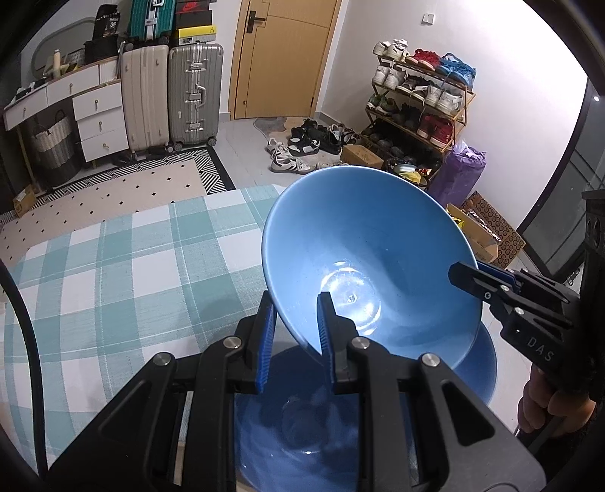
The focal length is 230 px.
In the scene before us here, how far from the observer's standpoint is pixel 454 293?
0.598ft

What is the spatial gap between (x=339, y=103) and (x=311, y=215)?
2.741m

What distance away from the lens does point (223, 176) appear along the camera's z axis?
5.080ft

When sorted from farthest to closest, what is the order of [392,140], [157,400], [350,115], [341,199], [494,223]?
[350,115] → [392,140] → [494,223] → [341,199] → [157,400]

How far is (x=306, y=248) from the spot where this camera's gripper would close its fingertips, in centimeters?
7.1

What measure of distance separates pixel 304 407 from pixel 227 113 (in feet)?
8.976

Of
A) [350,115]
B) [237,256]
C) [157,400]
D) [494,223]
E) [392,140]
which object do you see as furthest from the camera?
[350,115]

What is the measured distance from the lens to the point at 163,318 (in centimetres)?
30.3

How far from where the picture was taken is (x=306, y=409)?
24.0cm

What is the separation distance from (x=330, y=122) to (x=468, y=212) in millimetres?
1912

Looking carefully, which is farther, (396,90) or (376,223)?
(396,90)

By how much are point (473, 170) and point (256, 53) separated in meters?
2.277

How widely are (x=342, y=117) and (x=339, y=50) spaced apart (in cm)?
88.2

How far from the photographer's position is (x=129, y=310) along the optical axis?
29.3 cm

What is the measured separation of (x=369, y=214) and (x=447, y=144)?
5.204ft

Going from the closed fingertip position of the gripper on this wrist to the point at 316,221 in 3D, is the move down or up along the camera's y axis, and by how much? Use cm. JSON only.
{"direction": "up", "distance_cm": 4.7}

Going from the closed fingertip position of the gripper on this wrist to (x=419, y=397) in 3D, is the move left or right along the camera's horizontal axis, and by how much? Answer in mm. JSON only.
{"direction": "right", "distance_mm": 39}

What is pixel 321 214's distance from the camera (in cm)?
20.9

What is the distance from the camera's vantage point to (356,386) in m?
0.061

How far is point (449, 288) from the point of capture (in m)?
0.189

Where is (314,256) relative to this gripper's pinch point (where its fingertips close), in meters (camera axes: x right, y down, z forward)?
(0.017, -0.015, 0.077)

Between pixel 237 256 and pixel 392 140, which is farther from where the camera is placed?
pixel 392 140

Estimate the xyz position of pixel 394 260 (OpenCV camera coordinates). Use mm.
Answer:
(108, 28, 236)

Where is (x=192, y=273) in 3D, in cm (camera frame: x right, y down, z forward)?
(-18.0, 6.7, 37.2)

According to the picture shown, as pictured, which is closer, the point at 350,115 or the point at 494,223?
the point at 494,223

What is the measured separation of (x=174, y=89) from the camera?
1308 millimetres

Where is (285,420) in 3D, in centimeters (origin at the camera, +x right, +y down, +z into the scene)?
(-1.3, 23.6, 22.5)
